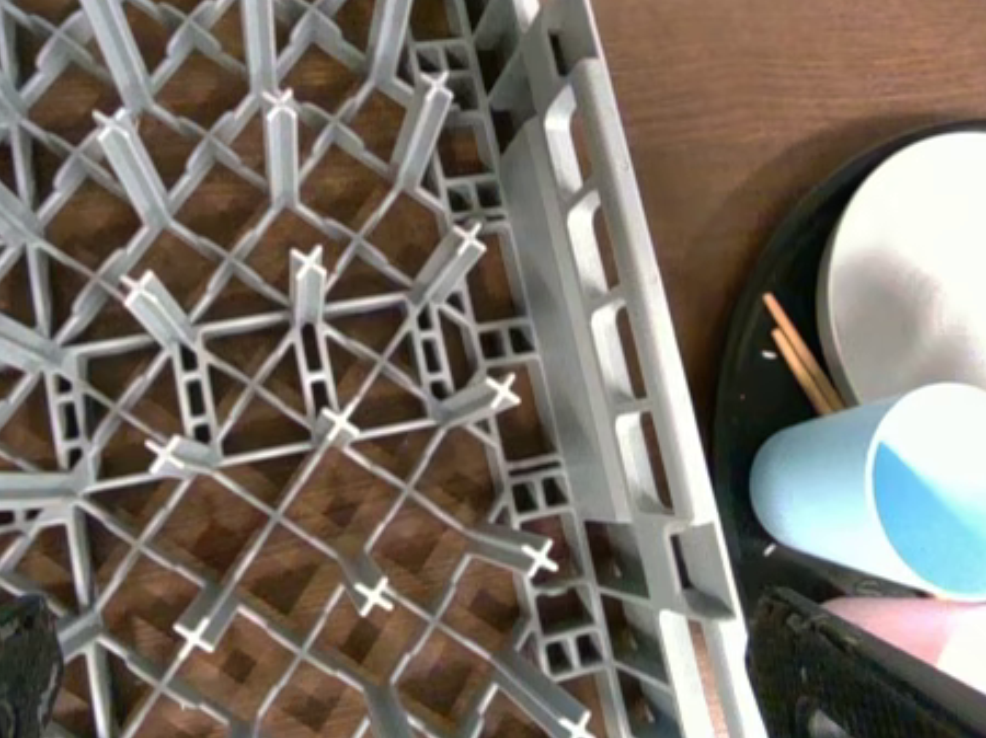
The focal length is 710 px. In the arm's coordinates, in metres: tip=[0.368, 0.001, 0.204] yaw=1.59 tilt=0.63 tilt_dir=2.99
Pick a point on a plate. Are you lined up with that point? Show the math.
Plate: pixel (954, 270)
Going straight down, the gripper lands at: (343, 542)
Error right in the picture ≈ 0.311 m
Error up in the picture ≈ 0.137 m
Picture right, in the arm's axes = (cos(yaw), sin(yaw)) = (cos(1.59), sin(1.59)) = (-0.019, 1.000)
Picture up, in the arm's axes = (-sin(yaw), cos(yaw)) = (-1.000, -0.019)
Move = error right * picture right + error up * picture up = 0.311 * (-0.019, 1.000) + 0.137 * (-1.000, -0.019) = (-0.143, 0.308) m
Target = tip + move = (0.368, 0.001) + (-0.143, 0.308) = (0.225, 0.309) m
Length of the move = sqrt((-0.143)^2 + 0.308^2) = 0.340 m
Lined up (within 0.02 m)? 0.340 >= 0.02, so no
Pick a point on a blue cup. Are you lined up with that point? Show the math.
Blue cup: pixel (912, 500)
Going straight down, the gripper lands at: (343, 542)
Error right in the picture ≈ 0.237 m
Error up in the picture ≈ 0.019 m
Picture right, in the arm's axes = (cos(yaw), sin(yaw)) = (cos(1.59), sin(1.59)) = (-0.019, 1.000)
Picture up, in the arm's axes = (-sin(yaw), cos(yaw)) = (-1.000, -0.019)
Move = error right * picture right + error up * picture up = 0.237 * (-0.019, 1.000) + 0.019 * (-1.000, -0.019) = (-0.024, 0.237) m
Target = tip + move = (0.368, 0.001) + (-0.024, 0.237) = (0.344, 0.238) m
Length of the move = sqrt((-0.024)^2 + 0.237^2) = 0.238 m
Lined up (within 0.02 m)? 0.238 >= 0.02, so no
